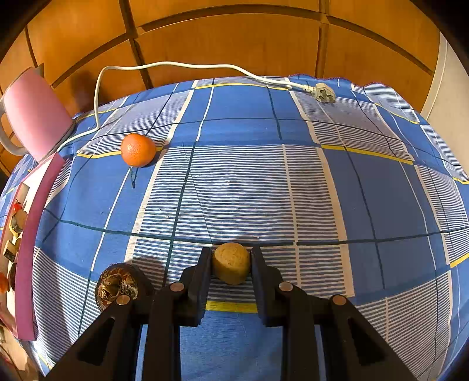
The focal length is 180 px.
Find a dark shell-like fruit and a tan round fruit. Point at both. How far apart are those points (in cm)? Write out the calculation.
Dark shell-like fruit: at (117, 285), depth ≈ 9.2 cm
Tan round fruit: at (231, 263), depth ≈ 10.5 cm
Offset in the image plane ≈ 7.6 cm
Depth offset = 10.5 − 9.2 = 1.3 cm
Distance = √(offset in the image plane² + depth offset²) = √(7.6² + 1.3²) = 7.7 cm
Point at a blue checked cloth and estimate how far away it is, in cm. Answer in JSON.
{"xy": [293, 190], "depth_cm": 14.8}
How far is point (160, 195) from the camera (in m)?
0.16
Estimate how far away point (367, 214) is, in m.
0.13
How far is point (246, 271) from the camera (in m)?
0.11
